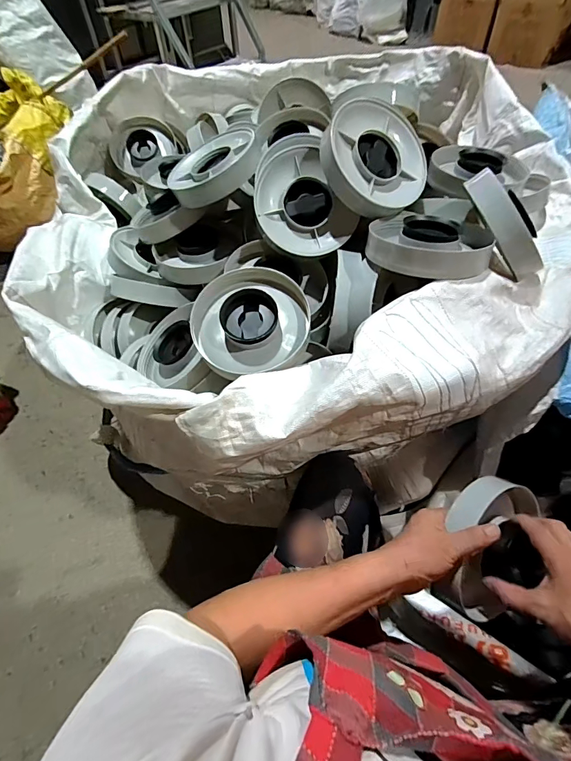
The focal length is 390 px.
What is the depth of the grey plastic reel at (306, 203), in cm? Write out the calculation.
Endpoints: (271, 145), (325, 256)
Actual size ~ 18.3 cm
Size in pixels = sqrt((325 - 271)**2 + (256 - 145)**2) = 123 px
Distance from the camera = focal length * actual size / size in pixels = 390 * 18.3 / 123 = 58.0 cm
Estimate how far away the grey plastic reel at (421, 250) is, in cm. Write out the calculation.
Endpoints: (367, 235), (491, 258)
Actual size ~ 16.2 cm
Size in pixels = sqrt((491 - 367)**2 + (258 - 235)**2) = 126 px
Distance from the camera = focal length * actual size / size in pixels = 390 * 16.2 / 126 = 50.1 cm
